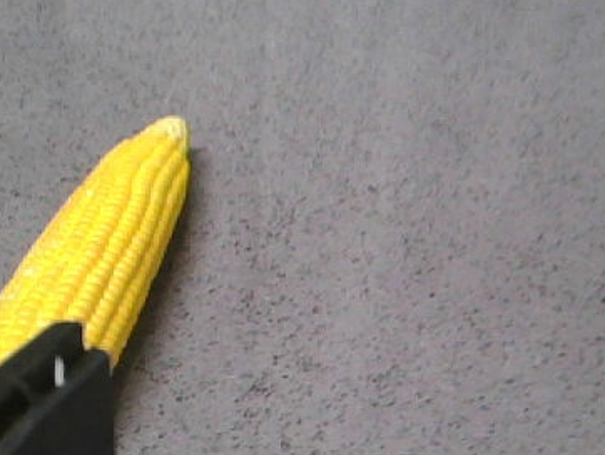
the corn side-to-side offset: Left 4.1 in.
